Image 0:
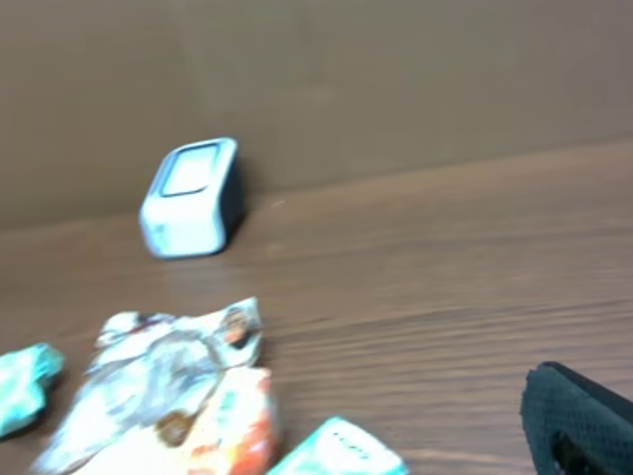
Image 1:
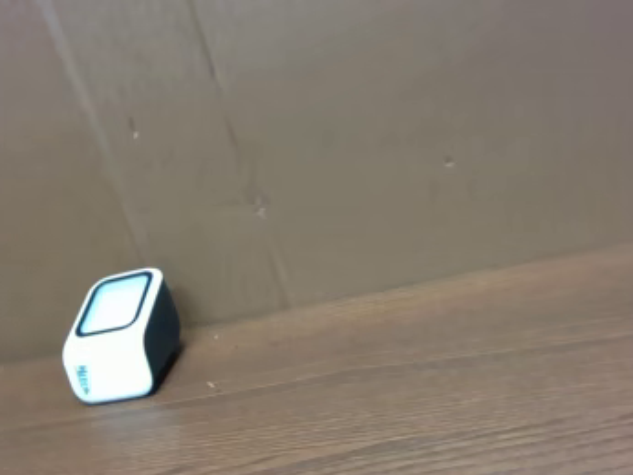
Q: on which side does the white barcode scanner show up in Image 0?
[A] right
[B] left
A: B
